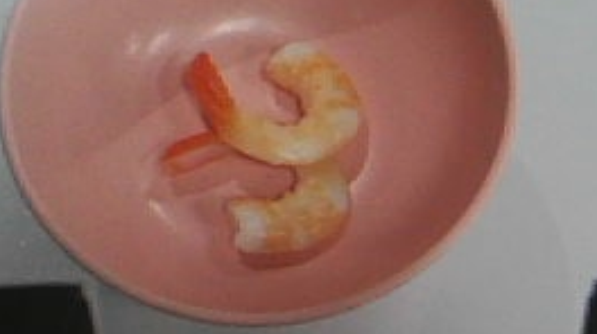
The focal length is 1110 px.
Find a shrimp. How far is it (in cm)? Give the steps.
Pixel: (299, 220)
Edge pixels: (233, 242), (347, 185)
Size in the image = sqrt((347 - 233)^2 + (242 - 185)^2) = 127 px
Physical size: about 3.7 cm
Distance from the camera = focal length * physical size / size in the image = 1110 * 3.7 / 127 = 32.3 cm
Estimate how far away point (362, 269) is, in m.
0.289
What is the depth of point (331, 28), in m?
0.342
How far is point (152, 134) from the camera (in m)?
0.337
